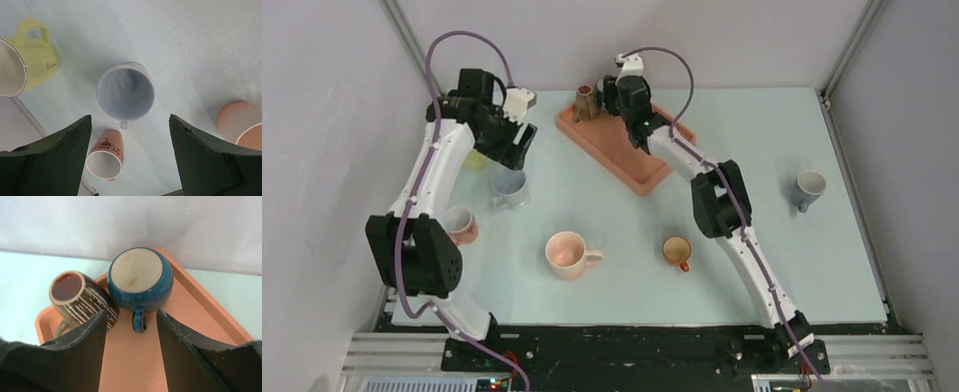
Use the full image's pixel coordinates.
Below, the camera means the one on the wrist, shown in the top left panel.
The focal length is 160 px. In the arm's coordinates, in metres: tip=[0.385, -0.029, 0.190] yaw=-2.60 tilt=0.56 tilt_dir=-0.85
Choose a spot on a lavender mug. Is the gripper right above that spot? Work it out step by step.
Lavender mug: at (126, 92)
Where the gripper would land: (139, 80)
Gap right in the picture: about -0.025 m
Gap up in the picture: about -0.021 m
Picture right, in the arm's axes = (cos(yaw), sin(yaw)) = (cos(-2.60), sin(-2.60)) = (-0.857, -0.516)
Picture up, in the arm's axes = (-sin(yaw), cos(yaw)) = (0.516, -0.857)
Move = gap right * picture right + gap up * picture up = -0.025 * (-0.857, -0.516) + (-0.021) * (0.516, -0.857) = (0.011, 0.031) m
Goal = tip + move = (0.385, -0.029) + (0.011, 0.031) = (0.396, 0.002) m
Distance to move = sqrt(0.011^2 + 0.031^2) = 0.033 m
Lined up (within 0.02 m)? 0.033 >= 0.02, so no
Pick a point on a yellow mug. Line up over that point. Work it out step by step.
Yellow mug: at (24, 61)
Where the gripper would land: (139, 80)
Gap right in the picture: about -0.147 m
Gap up in the picture: about 0.044 m
Picture right, in the arm's axes = (cos(yaw), sin(yaw)) = (cos(-2.60), sin(-2.60)) = (-0.857, -0.516)
Picture up, in the arm's axes = (-sin(yaw), cos(yaw)) = (0.516, -0.857)
Move = gap right * picture right + gap up * picture up = -0.147 * (-0.857, -0.516) + 0.044 * (0.516, -0.857) = (0.149, 0.038) m
Goal = tip + move = (0.385, -0.029) + (0.149, 0.038) = (0.534, 0.009) m
Distance to move = sqrt(0.149^2 + 0.038^2) = 0.154 m
Already lined up (within 0.02 m)? 0.154 >= 0.02, so no
